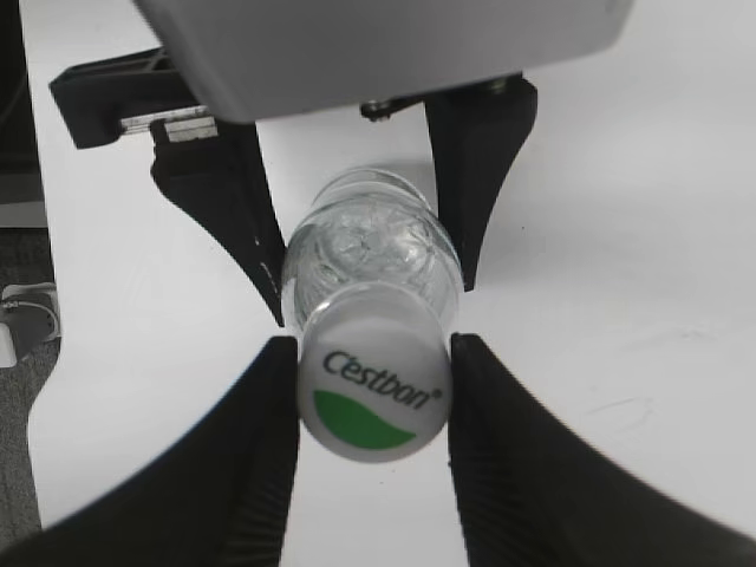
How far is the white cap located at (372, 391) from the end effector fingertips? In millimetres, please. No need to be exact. 13
